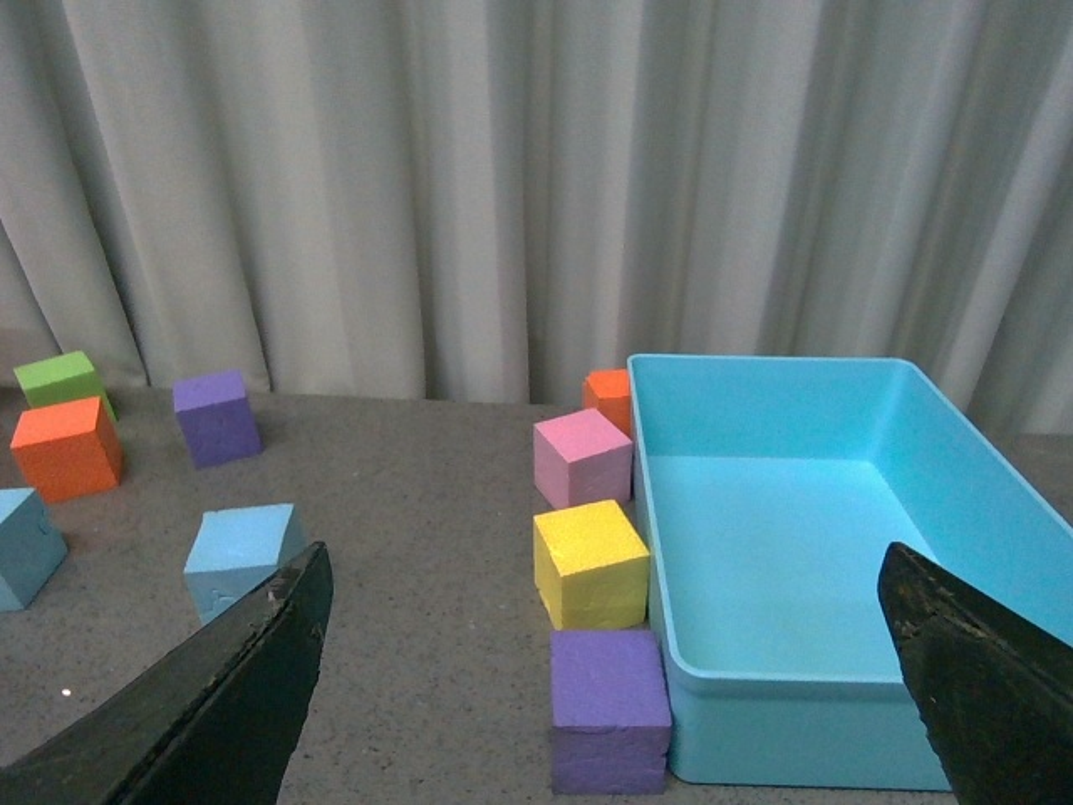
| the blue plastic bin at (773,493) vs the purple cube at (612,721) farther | the blue plastic bin |
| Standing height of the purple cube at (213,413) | 0.063 meters |
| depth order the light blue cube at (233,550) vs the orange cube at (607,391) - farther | the orange cube |
